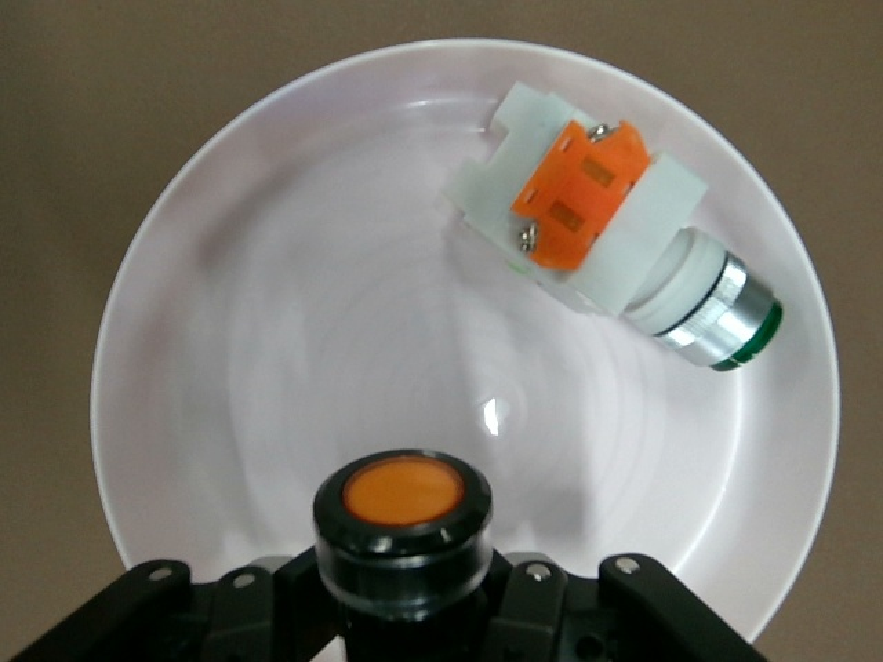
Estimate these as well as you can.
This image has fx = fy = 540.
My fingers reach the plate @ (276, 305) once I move 3.4 centimetres left, 6.9 centimetres up and 1.2 centimetres back.
